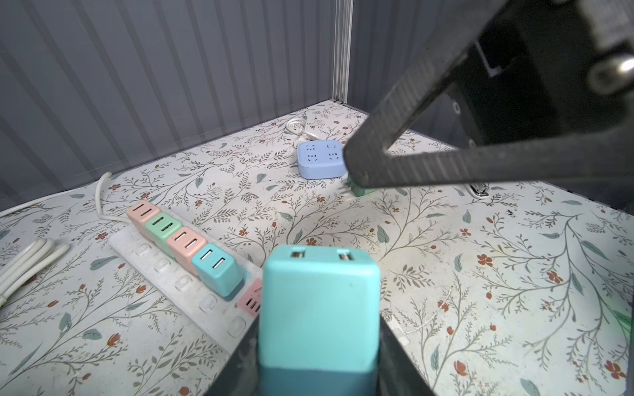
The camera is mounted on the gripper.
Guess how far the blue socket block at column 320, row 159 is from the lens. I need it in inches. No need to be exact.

17 in

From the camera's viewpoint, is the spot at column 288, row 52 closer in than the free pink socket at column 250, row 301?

no

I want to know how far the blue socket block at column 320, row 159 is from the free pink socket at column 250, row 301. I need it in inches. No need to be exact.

11 in

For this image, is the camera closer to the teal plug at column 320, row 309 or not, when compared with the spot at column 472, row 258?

yes

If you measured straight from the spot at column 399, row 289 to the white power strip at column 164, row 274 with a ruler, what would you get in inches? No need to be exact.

11 in

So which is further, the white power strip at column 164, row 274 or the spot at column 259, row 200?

the spot at column 259, row 200

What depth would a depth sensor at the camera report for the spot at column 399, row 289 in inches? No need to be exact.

11 in

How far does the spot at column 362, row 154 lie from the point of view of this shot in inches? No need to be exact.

3 in

